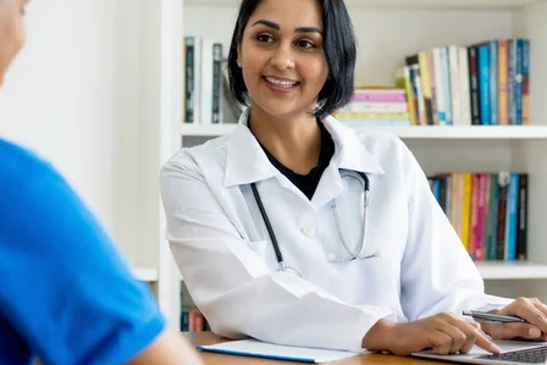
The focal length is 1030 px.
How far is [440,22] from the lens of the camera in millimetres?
3437

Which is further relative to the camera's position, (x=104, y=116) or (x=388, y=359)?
(x=104, y=116)

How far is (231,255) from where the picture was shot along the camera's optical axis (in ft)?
5.92

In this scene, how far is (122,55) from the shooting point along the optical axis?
3207 mm

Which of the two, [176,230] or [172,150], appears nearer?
[176,230]

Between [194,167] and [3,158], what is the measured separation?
1.25 meters

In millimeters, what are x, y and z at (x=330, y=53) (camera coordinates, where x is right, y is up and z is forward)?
(121, 275, 2182)

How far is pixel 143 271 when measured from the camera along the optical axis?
10.0 ft

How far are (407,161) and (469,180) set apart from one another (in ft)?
4.01

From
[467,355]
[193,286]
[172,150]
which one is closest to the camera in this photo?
[467,355]

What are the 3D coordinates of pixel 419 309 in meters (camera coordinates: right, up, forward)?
(0.29, -0.25, 2.06)

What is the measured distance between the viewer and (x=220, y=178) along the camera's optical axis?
201 cm

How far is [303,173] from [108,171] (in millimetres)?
1195

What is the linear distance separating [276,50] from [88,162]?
3.86 ft

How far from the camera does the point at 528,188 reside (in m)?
3.38

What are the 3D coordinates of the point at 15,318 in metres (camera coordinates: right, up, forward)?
(-0.19, -0.10, 0.77)

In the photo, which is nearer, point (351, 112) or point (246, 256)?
point (246, 256)

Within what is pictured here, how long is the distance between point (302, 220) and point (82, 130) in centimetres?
133

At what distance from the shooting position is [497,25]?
11.4ft

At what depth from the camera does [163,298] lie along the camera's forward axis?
3070 millimetres

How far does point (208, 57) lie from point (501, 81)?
950 mm

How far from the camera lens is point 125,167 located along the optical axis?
3215mm

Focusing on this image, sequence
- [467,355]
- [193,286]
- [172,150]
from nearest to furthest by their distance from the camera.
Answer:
[467,355] → [193,286] → [172,150]
